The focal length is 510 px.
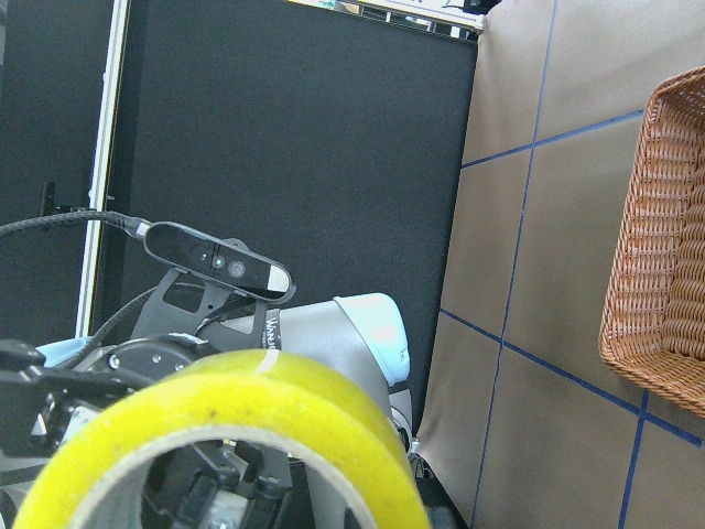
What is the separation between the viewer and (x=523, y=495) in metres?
0.884

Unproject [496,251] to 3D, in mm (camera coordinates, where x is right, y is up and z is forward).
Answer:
(312, 24, 1116)

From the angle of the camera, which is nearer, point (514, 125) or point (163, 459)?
point (163, 459)

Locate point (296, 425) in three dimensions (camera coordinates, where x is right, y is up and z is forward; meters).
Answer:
(-0.009, -0.027, 0.084)

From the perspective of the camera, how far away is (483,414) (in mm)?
1082

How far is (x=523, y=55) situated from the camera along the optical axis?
1.105 meters

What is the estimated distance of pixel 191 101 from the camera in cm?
130.3

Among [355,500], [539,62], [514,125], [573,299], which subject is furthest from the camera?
[514,125]

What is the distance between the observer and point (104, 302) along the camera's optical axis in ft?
4.261

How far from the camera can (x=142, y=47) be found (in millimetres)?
1273

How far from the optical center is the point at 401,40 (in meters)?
1.366

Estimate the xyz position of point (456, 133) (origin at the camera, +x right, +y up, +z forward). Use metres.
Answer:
(0.285, 0.357, 1.411)

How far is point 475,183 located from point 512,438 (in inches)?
24.78

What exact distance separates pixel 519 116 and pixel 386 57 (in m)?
0.450

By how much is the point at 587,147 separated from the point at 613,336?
35.3 centimetres

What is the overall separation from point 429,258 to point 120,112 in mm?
890

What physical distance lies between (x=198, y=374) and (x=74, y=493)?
0.088 ft

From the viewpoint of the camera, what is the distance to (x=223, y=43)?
4.274 feet

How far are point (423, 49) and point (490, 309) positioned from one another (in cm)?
73.9

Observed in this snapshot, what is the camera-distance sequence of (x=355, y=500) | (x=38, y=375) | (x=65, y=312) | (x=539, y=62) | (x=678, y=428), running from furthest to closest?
1. (x=65, y=312)
2. (x=539, y=62)
3. (x=678, y=428)
4. (x=38, y=375)
5. (x=355, y=500)

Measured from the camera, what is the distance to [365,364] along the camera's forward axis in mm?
382

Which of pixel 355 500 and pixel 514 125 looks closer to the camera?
pixel 355 500

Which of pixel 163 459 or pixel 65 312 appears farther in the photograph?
pixel 65 312
